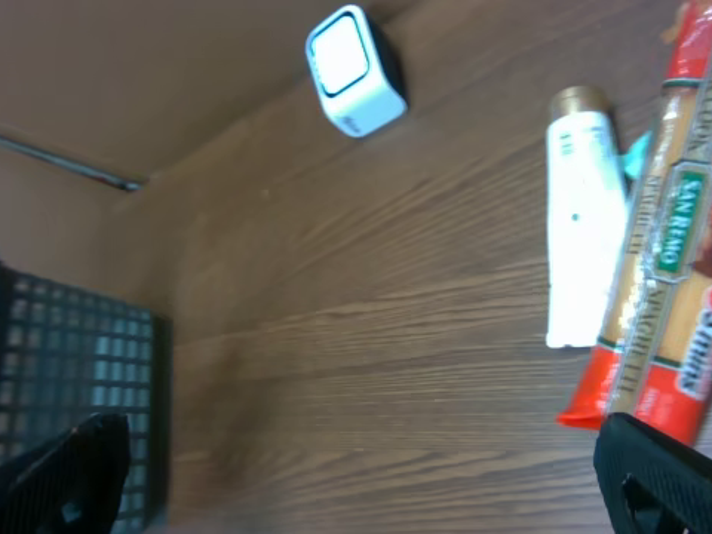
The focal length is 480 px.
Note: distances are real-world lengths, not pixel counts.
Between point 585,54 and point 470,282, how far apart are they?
9.44 inches

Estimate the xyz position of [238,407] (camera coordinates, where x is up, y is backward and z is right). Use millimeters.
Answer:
(-192, -661, -161)

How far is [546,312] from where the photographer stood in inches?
16.37

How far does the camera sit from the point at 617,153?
0.406m

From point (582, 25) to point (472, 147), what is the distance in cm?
15.0

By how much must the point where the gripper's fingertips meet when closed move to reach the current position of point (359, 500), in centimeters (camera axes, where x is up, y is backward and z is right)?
(-20.8, -40.2, 0.4)

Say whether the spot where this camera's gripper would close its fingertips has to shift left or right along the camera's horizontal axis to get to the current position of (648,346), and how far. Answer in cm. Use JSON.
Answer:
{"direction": "right", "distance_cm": 19.1}

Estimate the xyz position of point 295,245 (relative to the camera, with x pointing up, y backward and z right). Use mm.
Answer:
(29, -657, -81)

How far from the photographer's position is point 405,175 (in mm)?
558

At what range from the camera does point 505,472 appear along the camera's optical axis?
408mm

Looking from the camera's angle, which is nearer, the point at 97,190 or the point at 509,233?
the point at 509,233

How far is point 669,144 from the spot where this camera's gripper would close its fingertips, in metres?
0.326

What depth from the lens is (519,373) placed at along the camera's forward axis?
1.375ft

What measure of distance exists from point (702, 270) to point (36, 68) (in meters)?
0.907

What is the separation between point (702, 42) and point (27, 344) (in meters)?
0.763

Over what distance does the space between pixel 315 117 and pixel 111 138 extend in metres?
0.483

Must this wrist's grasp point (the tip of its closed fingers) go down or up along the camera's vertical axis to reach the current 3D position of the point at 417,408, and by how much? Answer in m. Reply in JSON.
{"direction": "down", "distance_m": 0.106}

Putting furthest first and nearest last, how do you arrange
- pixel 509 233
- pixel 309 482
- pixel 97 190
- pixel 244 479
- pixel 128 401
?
pixel 97 190, pixel 128 401, pixel 244 479, pixel 309 482, pixel 509 233

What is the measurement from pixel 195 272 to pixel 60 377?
255 mm

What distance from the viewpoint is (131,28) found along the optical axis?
667mm

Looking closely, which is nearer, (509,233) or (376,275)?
(509,233)

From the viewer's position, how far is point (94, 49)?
70.6 cm

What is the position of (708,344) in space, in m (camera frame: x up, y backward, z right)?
(-0.050, -0.302, 0.225)

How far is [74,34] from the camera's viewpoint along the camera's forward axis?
2.234 ft

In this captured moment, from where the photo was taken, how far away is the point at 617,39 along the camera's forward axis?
1.407 feet

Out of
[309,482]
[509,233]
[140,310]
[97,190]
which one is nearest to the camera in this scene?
[509,233]

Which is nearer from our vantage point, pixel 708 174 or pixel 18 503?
pixel 18 503
